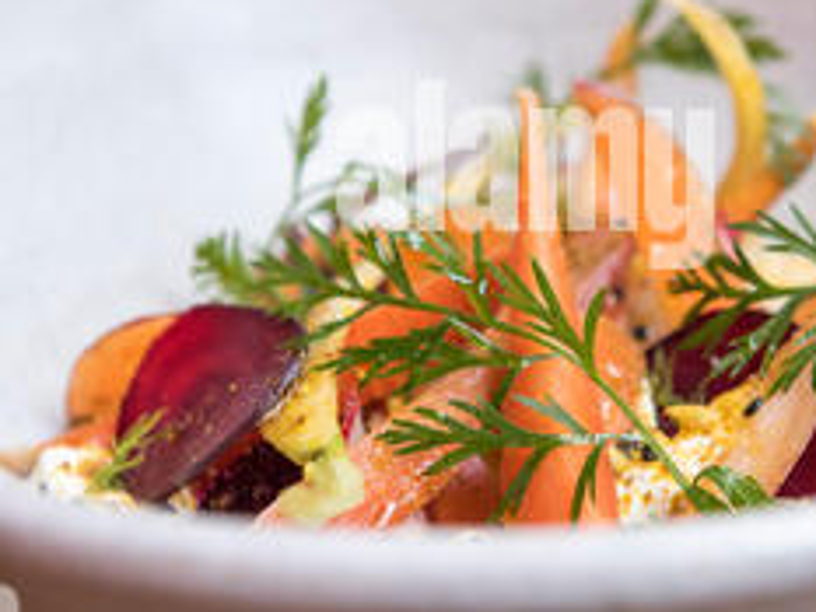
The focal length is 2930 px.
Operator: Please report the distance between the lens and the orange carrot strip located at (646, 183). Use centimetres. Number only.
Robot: 45.9
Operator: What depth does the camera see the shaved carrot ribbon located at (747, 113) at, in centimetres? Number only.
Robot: 47.8
